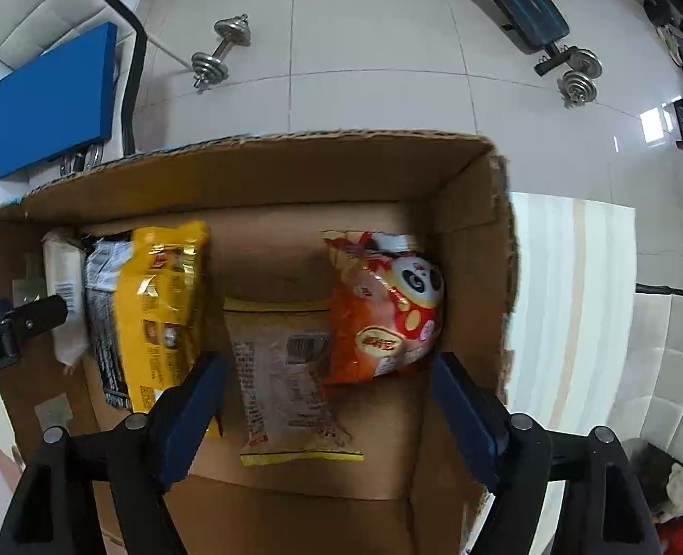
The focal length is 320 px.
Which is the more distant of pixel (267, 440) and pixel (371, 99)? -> pixel (371, 99)
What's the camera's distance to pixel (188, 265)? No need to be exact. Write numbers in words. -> twenty-two centimetres
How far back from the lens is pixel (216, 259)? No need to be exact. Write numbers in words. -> twenty-five centimetres
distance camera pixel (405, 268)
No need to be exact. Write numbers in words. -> nineteen centimetres
